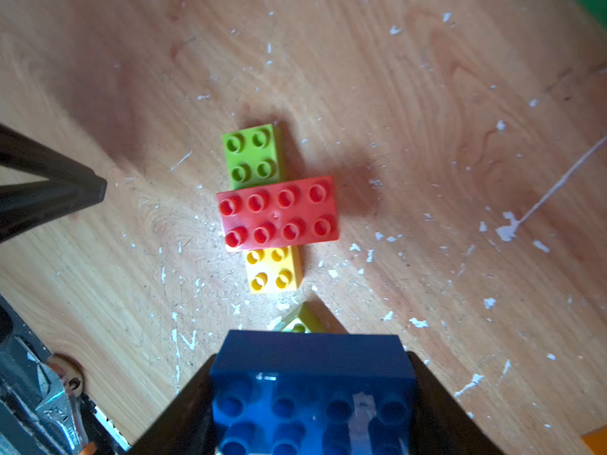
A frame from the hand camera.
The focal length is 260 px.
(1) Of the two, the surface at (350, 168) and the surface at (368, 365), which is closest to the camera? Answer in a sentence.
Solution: Pretty sure it's the surface at (368, 365).
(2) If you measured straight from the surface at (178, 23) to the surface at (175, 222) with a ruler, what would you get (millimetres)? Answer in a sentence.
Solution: That's roughly 123 millimetres.
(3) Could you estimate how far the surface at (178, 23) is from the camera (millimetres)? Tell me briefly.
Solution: Depth: 167 millimetres.
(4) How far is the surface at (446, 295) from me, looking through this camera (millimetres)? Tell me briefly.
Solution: Somewhere near 163 millimetres.
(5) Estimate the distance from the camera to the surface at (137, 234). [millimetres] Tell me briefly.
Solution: Maybe 201 millimetres.
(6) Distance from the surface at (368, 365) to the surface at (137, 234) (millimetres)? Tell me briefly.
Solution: Close to 196 millimetres.
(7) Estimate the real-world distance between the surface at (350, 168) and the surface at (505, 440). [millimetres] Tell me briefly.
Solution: ~204 millimetres
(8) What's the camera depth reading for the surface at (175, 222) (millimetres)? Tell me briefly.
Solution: Roughly 192 millimetres from the viewpoint.
